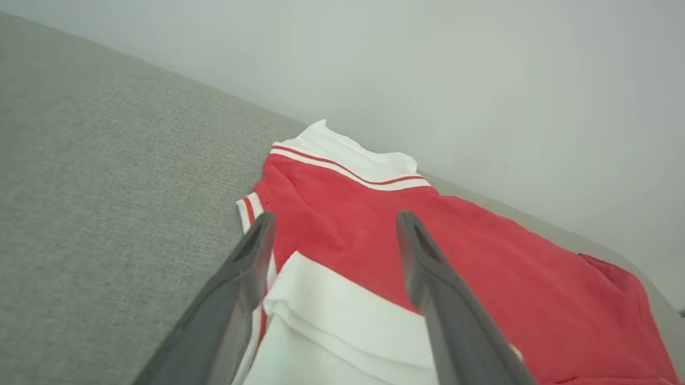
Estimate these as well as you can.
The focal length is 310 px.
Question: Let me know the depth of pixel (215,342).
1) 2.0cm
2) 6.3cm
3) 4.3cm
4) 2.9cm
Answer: 2)

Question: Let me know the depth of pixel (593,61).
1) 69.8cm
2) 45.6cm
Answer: 2)

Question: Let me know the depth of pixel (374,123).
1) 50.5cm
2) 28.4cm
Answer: 1)

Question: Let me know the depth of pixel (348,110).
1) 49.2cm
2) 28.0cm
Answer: 1)

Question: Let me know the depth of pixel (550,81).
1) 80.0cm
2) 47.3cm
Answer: 2)

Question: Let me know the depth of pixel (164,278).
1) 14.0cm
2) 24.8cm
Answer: 1)

